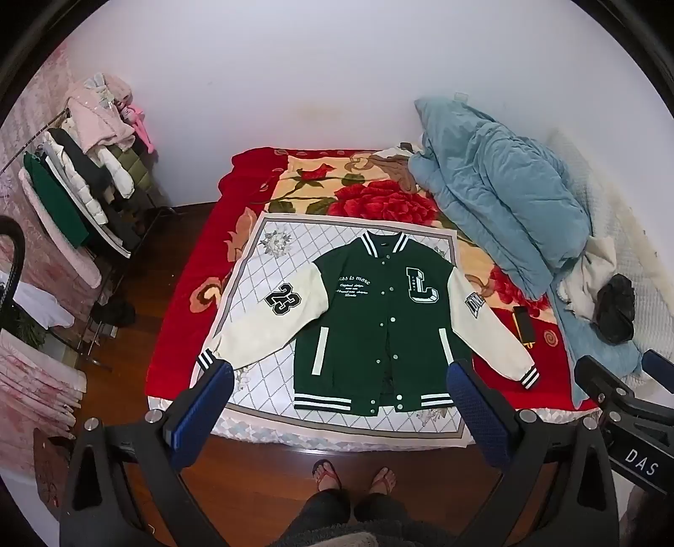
Tell me how far into the scene the surface at <158, 366> sits, measured from the camera. Round it. Tell me briefly.
=> 28 inches, roughly.
Tell me how far into the scene the surface at <318, 331> sits, measured from the camera. Round it. Tell me briefly.
=> 31 inches, roughly.
Tell me how far into the scene the surface at <145, 296> sits, measured from the camera. Round it. Tell me briefly.
=> 57 inches, roughly.
Tell me how far into the scene the surface at <173, 308> sits, measured from the camera. Round it. Tell me briefly.
=> 33 inches, roughly.
Tell me how far into the scene the surface at <550, 291> sits, measured from the camera. Round it. Tell me briefly.
=> 32 inches, roughly.
Tell me how far into the scene the surface at <287, 190> sits, measured from the camera. Round it. Tell me briefly.
=> 47 inches, roughly.
